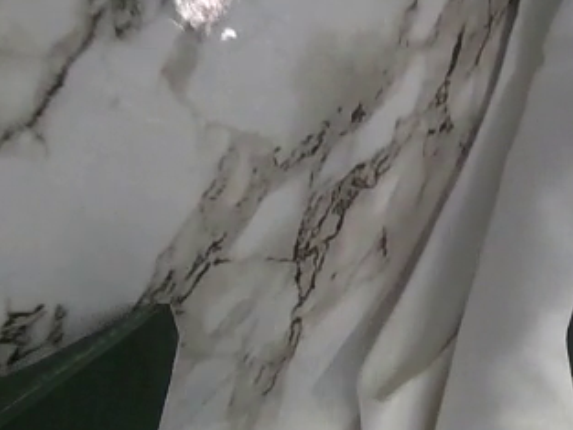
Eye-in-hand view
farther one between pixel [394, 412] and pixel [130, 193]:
pixel [394, 412]
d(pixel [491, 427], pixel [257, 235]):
0.074 m
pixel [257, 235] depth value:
0.166 m
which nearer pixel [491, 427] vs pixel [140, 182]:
pixel [140, 182]
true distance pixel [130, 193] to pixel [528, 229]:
0.091 m
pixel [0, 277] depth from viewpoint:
0.141 m
